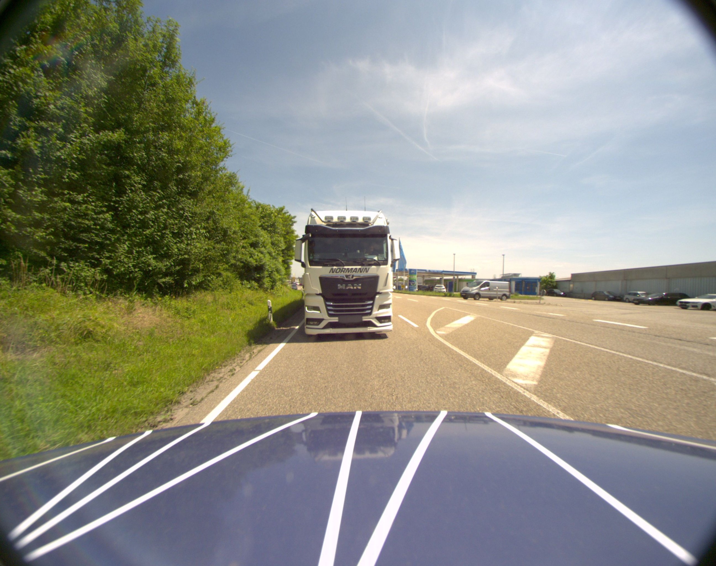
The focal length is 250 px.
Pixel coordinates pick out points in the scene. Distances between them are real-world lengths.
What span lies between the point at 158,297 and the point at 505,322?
40.6ft

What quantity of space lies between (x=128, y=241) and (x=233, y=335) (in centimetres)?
398

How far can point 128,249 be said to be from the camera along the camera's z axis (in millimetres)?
7272

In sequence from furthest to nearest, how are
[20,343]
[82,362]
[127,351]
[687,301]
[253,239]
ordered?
[687,301] → [253,239] → [127,351] → [82,362] → [20,343]

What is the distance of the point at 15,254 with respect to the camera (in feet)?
17.6

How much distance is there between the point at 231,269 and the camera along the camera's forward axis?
16.7m

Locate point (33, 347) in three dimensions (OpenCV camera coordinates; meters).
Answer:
(-5.48, 1.03, 4.24)

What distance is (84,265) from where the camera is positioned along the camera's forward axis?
6.45m

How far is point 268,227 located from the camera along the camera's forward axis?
2331cm

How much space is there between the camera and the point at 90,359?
15.5ft

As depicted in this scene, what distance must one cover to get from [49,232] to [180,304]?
11.9 feet

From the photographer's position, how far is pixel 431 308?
14.4 m

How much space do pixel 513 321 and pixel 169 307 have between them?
39.4ft

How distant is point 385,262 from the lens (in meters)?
8.24

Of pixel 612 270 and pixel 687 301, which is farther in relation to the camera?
pixel 612 270

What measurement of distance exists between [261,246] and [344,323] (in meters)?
15.7

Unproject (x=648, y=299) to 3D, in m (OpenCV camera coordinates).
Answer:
(31.54, 1.51, 27.41)

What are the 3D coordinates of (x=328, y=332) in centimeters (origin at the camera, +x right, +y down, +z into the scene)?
(-81, 121, 658)

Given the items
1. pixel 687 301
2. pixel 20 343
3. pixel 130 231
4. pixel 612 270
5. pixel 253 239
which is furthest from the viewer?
pixel 612 270

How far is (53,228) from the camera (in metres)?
5.64

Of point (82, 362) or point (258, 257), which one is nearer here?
point (82, 362)

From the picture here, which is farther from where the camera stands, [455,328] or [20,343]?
[455,328]

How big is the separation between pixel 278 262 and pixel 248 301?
32.0ft
